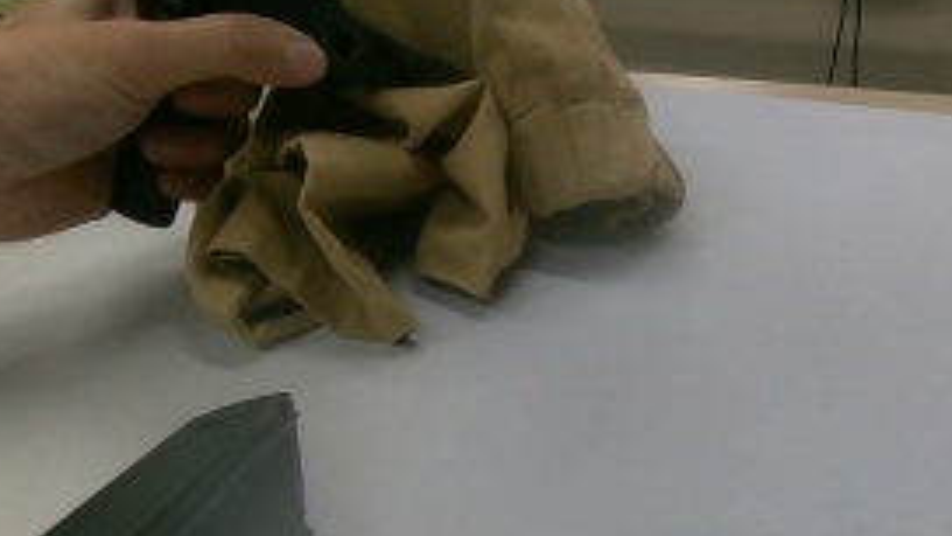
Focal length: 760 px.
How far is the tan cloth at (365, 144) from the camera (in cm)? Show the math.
True size ~ 16.0 cm
Opposite edges: (196, 220), (602, 39)
Size in pixels = sqrt((602 - 196)**2 + (220 - 39)**2) = 445 px
Depth = focal length * true size / size in pixels = 760 * 16.0 / 445 = 27.3 cm
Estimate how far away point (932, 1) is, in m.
1.275
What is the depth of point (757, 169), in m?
0.355
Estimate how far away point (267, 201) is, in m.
0.265
